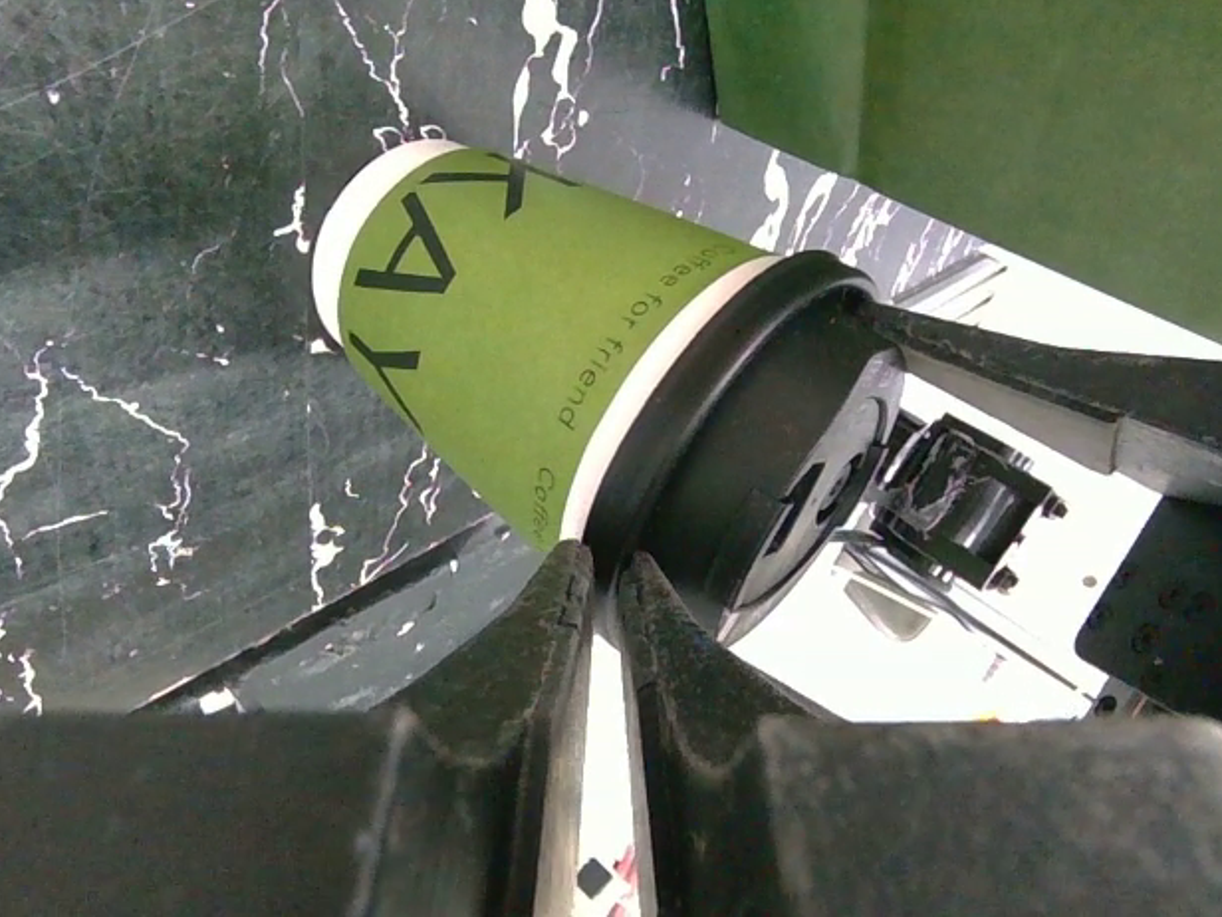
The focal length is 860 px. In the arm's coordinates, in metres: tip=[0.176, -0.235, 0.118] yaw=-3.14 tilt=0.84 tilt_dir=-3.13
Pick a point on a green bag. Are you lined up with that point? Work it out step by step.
Green bag: at (1189, 128)
Spot straight below the gripper: (497, 471)
Error right in the picture: about 0.144 m
Error up in the picture: about 0.034 m
Picture right, in the arm's axes = (cos(yaw), sin(yaw)) = (cos(-3.14), sin(-3.14)) = (-1.000, -0.002)
Picture up, in the arm's axes = (-sin(yaw), cos(yaw)) = (0.002, -1.000)
Move = error right * picture right + error up * picture up = 0.144 * (-1.000, -0.002) + 0.034 * (0.002, -1.000) = (-0.144, -0.034) m
Target = tip + move = (0.176, -0.235) + (-0.144, -0.034) = (0.032, -0.269) m
Distance to move = sqrt((-0.144)^2 + (-0.034)^2) = 0.148 m
Lined up (within 0.02 m)? 0.148 >= 0.02, so no
